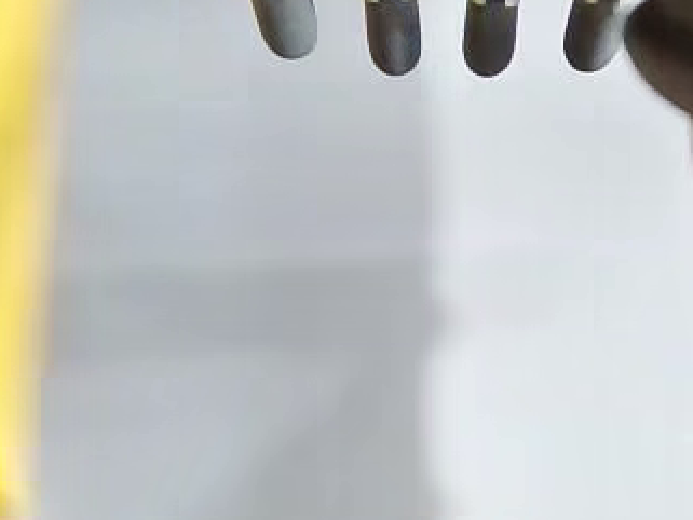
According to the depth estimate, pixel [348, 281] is 61.4 cm from the camera.
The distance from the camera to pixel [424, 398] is 61.7 cm.
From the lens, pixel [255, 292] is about 60.1 cm away.
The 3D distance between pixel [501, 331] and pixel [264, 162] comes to 27.8 cm.
